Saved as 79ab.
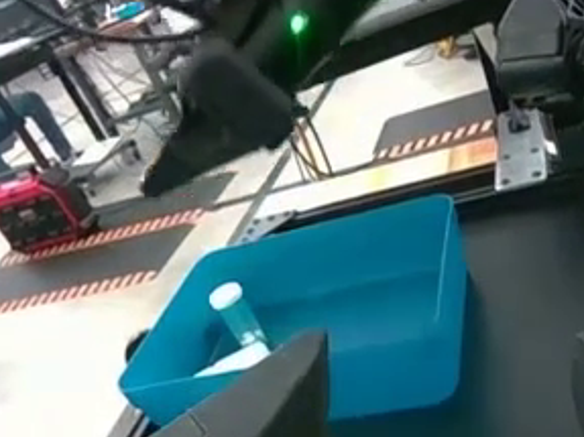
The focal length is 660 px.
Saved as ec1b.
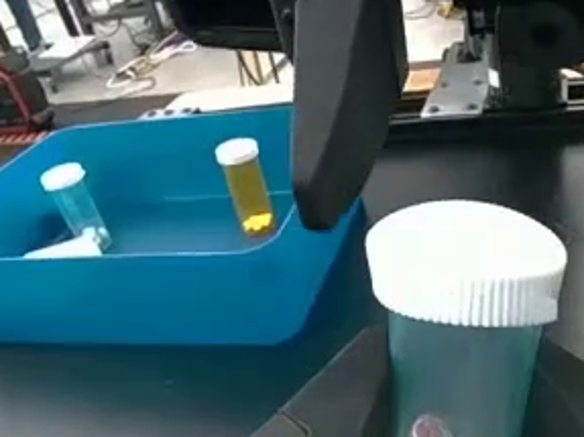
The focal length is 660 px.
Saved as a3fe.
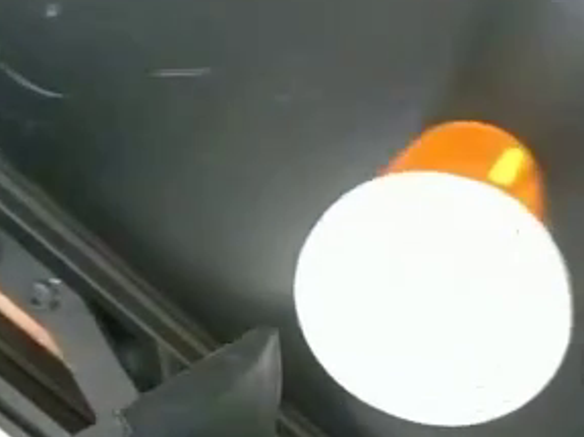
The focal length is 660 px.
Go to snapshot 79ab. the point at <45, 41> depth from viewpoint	399.9 cm
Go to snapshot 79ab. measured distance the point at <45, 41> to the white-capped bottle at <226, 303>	382.7 cm
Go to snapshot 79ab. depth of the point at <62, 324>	295.2 cm
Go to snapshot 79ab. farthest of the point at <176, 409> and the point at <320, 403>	the point at <176, 409>
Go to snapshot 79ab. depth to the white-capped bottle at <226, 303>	56.6 cm
